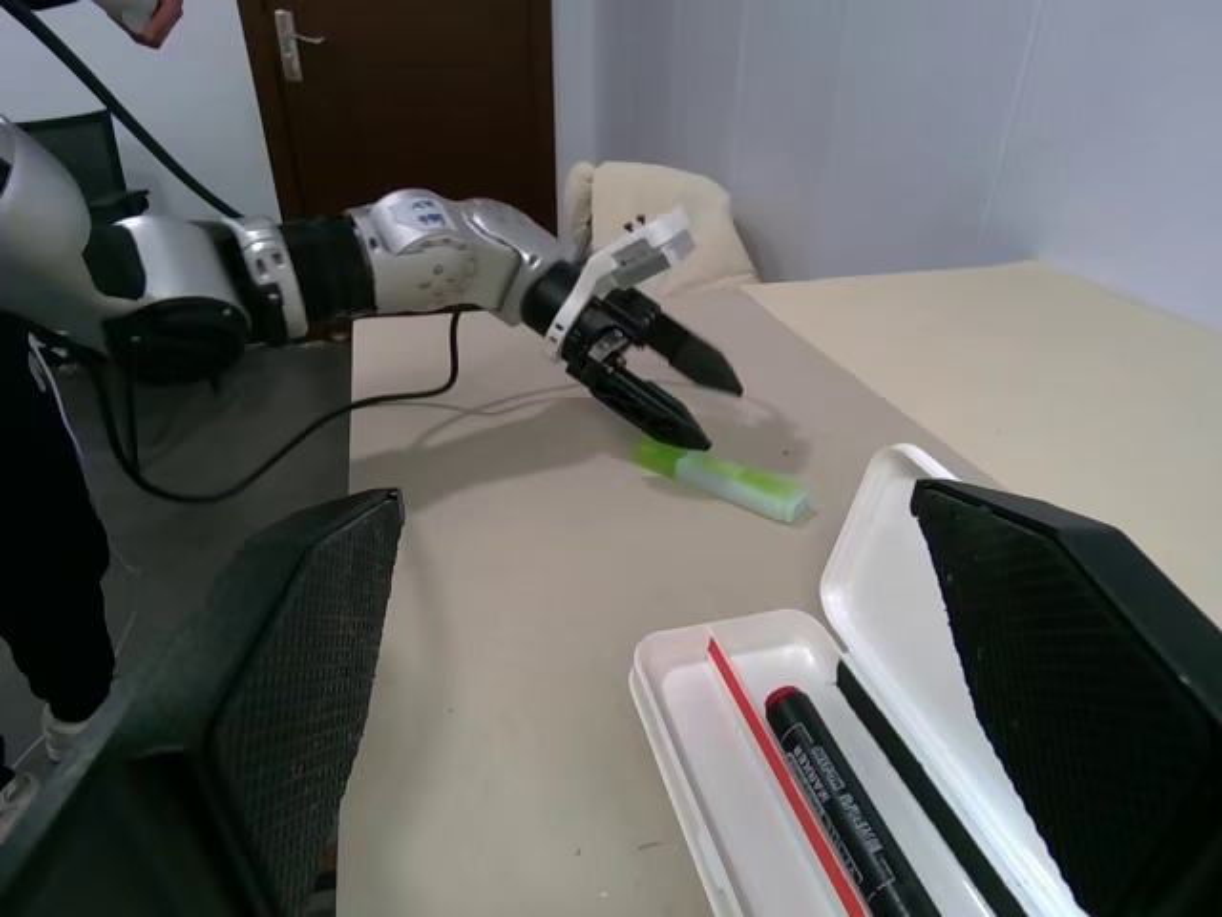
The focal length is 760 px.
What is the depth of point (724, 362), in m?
0.496
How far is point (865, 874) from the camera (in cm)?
23.2
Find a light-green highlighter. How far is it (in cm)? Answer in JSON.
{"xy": [778, 497], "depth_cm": 42.1}
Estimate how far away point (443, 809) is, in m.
0.267
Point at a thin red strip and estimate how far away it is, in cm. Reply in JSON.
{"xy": [842, 887], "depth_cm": 23.5}
